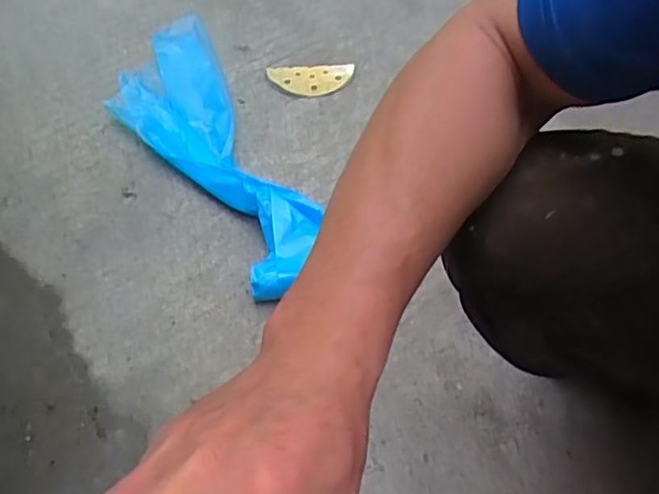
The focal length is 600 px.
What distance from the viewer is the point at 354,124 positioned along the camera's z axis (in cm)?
94.0

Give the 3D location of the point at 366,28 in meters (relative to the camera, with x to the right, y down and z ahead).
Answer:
(0.067, -0.401, 1.125)

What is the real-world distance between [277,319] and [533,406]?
45.7 cm

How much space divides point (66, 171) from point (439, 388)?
1.925 feet

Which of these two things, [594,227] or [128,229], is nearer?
[594,227]

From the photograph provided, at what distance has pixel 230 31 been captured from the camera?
1.106 m

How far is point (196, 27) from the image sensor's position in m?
1.086

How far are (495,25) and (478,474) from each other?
44.3 cm

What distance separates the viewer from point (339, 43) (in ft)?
3.611

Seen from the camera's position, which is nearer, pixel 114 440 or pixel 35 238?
pixel 114 440

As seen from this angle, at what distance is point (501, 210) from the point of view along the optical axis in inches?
13.67

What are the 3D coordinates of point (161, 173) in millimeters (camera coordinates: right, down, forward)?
(-237, -103, 842)

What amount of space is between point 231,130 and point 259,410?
0.725m

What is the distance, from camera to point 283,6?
1180mm

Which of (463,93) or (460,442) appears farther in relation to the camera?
(460,442)

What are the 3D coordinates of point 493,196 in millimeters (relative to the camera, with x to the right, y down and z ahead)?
(94, -29, 353)

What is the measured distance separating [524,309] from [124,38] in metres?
0.925

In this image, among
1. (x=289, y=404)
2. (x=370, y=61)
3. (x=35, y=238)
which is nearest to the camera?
(x=289, y=404)

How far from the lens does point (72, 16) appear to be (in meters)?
1.058

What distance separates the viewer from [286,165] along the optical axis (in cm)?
88.3

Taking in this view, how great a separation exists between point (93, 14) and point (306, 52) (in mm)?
383

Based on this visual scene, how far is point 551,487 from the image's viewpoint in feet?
1.960

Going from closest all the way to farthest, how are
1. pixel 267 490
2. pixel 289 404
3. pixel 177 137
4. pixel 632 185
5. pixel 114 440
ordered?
pixel 267 490 → pixel 289 404 → pixel 632 185 → pixel 114 440 → pixel 177 137
